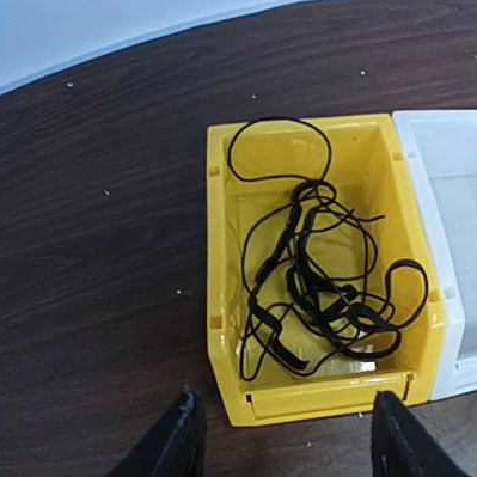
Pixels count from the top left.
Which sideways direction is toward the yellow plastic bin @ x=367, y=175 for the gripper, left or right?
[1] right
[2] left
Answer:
1
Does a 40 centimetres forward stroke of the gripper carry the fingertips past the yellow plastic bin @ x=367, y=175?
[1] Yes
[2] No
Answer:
1
